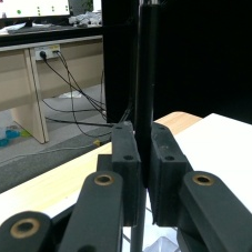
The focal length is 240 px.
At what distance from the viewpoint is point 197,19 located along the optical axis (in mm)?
1007

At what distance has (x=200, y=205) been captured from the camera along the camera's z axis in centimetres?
6.1

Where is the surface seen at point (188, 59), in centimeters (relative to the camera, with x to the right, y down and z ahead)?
(28.3, -30.3, 110.5)

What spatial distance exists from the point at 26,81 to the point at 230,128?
1289 millimetres

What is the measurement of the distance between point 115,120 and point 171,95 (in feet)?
1.478

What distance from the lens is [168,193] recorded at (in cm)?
8.1

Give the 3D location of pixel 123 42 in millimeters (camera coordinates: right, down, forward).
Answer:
(-12, -451, 1304)

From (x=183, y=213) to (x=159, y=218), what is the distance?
0.011 metres

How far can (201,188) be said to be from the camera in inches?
2.69

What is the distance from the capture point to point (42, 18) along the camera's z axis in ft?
5.416

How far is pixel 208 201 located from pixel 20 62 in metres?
1.517

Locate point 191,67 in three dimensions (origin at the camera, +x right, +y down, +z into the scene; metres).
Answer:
(0.298, -0.268, 1.105)

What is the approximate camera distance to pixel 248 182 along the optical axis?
354mm

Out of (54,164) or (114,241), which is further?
(54,164)

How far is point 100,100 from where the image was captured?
197.6 cm

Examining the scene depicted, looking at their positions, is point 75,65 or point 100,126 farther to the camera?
point 100,126

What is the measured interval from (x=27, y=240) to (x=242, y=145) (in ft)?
1.493

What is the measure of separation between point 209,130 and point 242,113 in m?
0.580

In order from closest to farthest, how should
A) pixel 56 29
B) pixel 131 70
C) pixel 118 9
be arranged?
pixel 56 29 → pixel 118 9 → pixel 131 70

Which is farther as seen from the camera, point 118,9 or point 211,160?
point 118,9

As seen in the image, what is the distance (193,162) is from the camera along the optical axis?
39.8 centimetres

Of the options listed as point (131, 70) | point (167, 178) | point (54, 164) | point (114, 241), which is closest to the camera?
point (114, 241)

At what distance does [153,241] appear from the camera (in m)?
0.264
